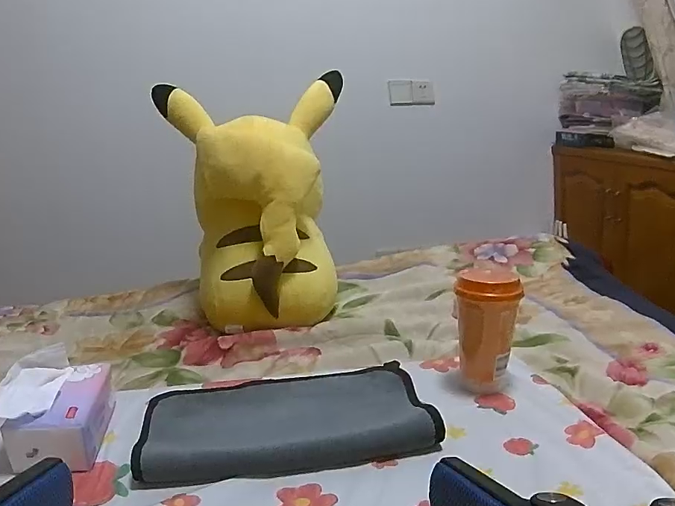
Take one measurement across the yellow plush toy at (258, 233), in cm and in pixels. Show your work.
Physical span: about 35.8 cm
Endpoints: (249, 115), (266, 327)
Apparent span = sqrt((266 - 249)^2 + (327 - 115)^2) = 213 px
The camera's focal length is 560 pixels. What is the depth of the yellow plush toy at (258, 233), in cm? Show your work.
Depth = focal length * physical span / apparent span = 560 * 35.8 / 213 = 94.1 cm
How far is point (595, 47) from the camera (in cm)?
171.2
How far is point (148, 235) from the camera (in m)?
1.874
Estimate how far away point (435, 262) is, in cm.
115.8
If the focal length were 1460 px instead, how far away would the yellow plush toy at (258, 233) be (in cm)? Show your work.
Depth = focal length * physical span / apparent span = 1460 * 35.8 / 213 = 245.4 cm
